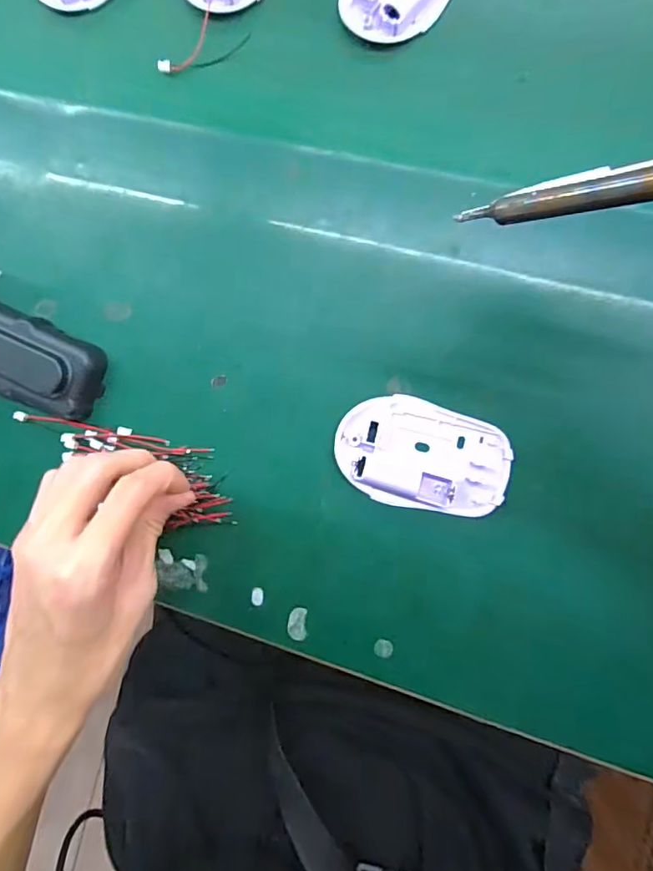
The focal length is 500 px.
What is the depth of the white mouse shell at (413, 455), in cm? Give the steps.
Opposite edges: (335, 434), (509, 479)
True size ≈ 10.4 cm
Apparent size = √((509 − 335)² + (479 − 434)²) = 180 px
Depth = focal length × true size ÷ apparent size = 500 × 10.4 ÷ 180 = 28.9 cm
